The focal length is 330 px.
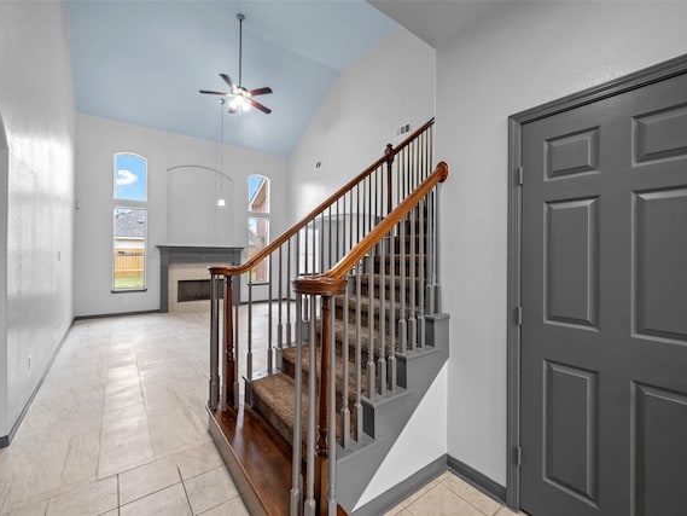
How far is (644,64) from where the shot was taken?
1.39 metres

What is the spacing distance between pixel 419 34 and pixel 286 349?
2402mm

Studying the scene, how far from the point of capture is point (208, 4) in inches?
201

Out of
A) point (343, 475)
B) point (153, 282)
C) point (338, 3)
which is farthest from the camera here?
point (153, 282)

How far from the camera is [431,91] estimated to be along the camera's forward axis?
16.1 ft

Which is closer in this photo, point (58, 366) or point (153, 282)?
point (58, 366)

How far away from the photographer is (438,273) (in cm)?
217

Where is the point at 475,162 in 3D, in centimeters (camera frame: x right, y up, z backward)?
(80, 58, -198)

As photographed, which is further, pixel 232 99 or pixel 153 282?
pixel 153 282

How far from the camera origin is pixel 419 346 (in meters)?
2.04

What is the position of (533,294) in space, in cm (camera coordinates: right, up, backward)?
(101, -19, -175)

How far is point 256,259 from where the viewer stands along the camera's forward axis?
2.29 m

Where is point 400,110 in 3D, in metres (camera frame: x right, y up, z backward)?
(0.94, 2.45, -5.43)

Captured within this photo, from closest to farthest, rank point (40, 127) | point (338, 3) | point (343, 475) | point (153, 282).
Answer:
point (343, 475)
point (40, 127)
point (338, 3)
point (153, 282)

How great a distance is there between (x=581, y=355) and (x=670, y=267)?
0.53 m

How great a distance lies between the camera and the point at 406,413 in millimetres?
1835

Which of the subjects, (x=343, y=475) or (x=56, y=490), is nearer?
(x=343, y=475)

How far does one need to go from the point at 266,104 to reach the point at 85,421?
6654 millimetres

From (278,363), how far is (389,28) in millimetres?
5809

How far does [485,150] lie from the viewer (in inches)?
76.0

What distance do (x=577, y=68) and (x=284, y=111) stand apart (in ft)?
22.7

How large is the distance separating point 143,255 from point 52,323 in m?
3.49

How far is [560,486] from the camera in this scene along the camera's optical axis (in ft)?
5.38
